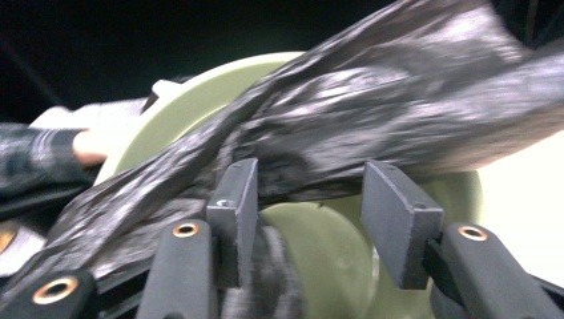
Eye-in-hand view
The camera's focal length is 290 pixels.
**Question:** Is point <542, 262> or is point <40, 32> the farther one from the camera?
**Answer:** Point <40, 32>.

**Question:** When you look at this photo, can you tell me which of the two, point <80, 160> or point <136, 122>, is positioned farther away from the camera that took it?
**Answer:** Point <80, 160>.

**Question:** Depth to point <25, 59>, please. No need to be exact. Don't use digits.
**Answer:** One hundred three centimetres.

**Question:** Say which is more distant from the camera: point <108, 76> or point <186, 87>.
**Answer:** Point <108, 76>.

